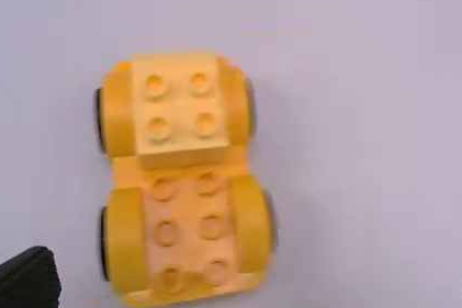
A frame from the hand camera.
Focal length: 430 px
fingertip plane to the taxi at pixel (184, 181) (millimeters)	55
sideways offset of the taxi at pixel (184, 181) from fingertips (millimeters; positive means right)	-27
